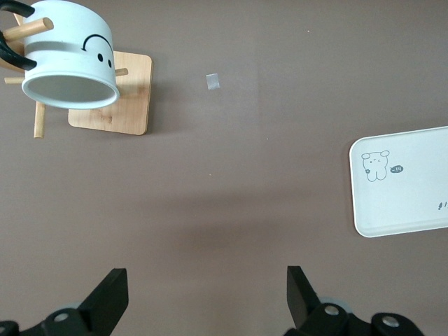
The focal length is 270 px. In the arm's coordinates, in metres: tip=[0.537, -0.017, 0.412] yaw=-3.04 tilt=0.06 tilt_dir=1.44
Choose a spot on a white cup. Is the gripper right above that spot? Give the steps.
White cup: pixel (61, 49)
Going straight down, the gripper lands at: (224, 171)
Offset right in the picture ≈ -0.153 m
Offset up in the picture ≈ 0.168 m
Picture right, in the arm's axes = (cos(yaw), sin(yaw)) = (cos(-3.04), sin(-3.04)) = (-0.995, -0.101)
Picture up, in the arm's axes = (-sin(yaw), cos(yaw)) = (0.101, -0.995)
Move = offset right * picture right + offset up * picture up = -0.153 * (-0.995, -0.101) + 0.168 * (0.101, -0.995) = (0.169, -0.152) m
New position = tip + move = (0.537, -0.017) + (0.169, -0.152) = (0.706, -0.169) m
Distance to move = sqrt(0.169^2 + (-0.152)^2) = 0.227 m
Lined up (within 0.02 m)? 0.227 >= 0.02, so no
